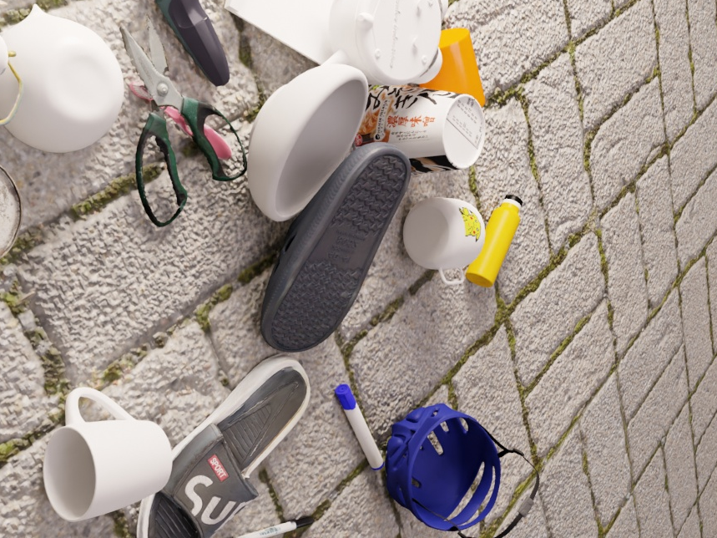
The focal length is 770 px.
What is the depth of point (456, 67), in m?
0.961
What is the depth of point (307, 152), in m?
0.764
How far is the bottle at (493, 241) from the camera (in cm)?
114.4
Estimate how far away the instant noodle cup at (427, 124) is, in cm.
92.7
